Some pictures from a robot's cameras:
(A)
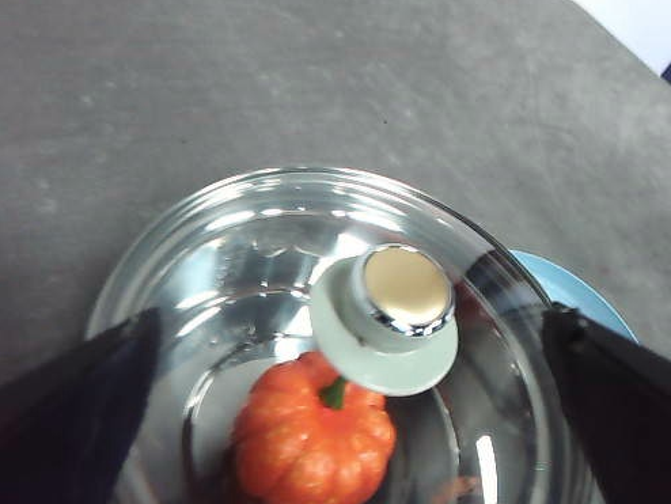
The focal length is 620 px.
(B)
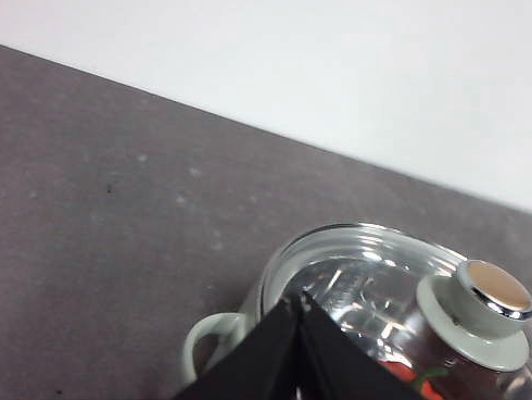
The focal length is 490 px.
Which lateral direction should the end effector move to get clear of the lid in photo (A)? right
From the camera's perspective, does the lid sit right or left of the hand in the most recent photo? right
